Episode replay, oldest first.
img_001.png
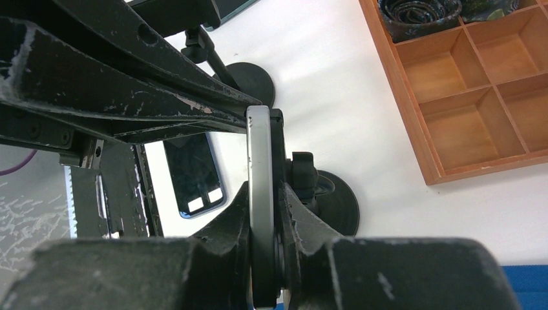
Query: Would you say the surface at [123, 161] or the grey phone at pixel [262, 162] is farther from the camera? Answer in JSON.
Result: {"answer": "surface at [123, 161]"}
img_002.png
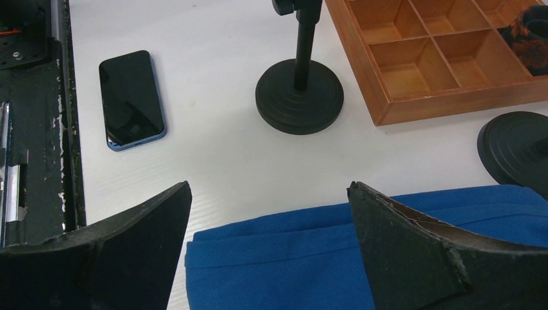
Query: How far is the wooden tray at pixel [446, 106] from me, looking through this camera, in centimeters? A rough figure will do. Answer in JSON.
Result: {"answer_cm": 33}
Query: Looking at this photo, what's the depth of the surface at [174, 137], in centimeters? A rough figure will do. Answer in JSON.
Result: {"answer_cm": 34}
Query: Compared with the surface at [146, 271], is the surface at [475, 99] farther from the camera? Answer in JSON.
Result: {"answer": true}
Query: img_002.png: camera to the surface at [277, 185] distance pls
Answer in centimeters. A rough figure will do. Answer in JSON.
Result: {"answer_cm": 31}
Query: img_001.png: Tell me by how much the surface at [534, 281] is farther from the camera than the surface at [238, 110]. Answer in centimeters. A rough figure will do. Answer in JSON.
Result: {"answer_cm": 11}
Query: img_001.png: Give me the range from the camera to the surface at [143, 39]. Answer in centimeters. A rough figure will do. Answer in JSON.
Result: {"answer_cm": 11}
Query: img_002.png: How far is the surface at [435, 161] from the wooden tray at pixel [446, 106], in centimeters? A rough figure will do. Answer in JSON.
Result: {"answer_cm": 7}
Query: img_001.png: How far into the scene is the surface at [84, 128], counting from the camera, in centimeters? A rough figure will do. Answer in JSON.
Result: {"answer_cm": 12}
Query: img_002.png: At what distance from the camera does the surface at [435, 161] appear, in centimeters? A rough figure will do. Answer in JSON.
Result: {"answer_cm": 32}
